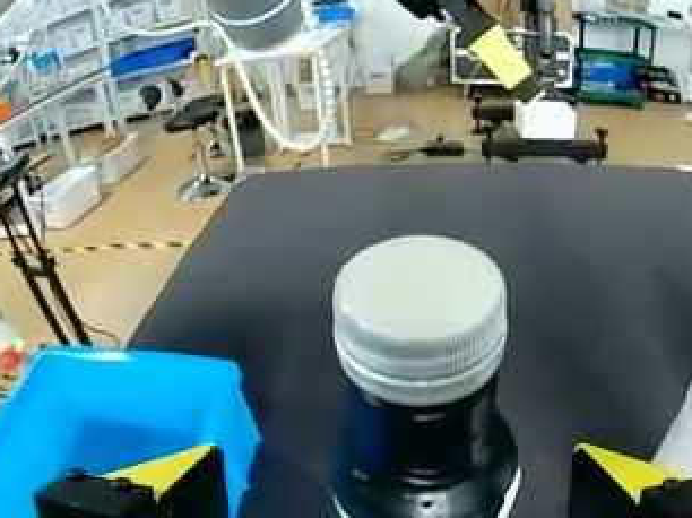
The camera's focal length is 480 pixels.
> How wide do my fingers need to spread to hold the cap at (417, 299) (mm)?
36 millimetres.
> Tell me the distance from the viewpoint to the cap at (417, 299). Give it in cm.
10.0 centimetres.
